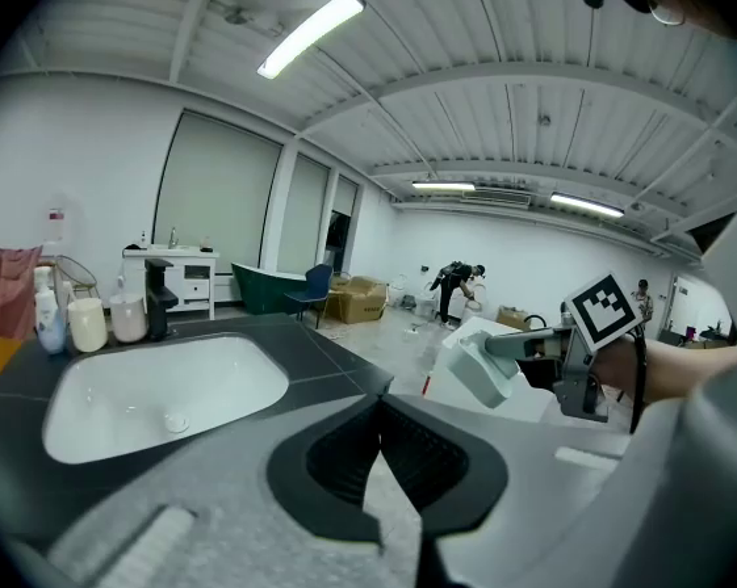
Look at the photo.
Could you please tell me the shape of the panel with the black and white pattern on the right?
Square
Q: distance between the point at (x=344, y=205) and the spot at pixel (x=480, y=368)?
Approximately 4.34 meters.
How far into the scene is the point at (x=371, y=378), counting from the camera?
It's roughly 0.40 meters from the lens.
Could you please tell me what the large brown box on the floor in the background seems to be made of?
It seems to be made of cardboard.
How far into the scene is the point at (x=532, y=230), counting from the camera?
It's roughly 3.21 meters from the lens.
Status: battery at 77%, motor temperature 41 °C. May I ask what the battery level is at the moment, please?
77%
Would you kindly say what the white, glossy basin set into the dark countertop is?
A sink
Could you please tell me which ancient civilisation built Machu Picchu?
The Inca
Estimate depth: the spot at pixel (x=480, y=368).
The depth is 0.17 meters.
